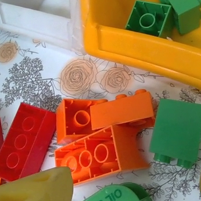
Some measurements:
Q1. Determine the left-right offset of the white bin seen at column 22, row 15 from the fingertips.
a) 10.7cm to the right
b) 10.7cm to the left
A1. b

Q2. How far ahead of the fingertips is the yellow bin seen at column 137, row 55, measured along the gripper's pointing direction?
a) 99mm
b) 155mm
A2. a

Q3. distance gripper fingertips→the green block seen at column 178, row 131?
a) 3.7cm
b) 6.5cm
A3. b

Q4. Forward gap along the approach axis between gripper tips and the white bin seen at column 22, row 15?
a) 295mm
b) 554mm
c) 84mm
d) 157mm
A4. d

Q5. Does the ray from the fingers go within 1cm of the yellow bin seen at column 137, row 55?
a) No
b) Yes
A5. a

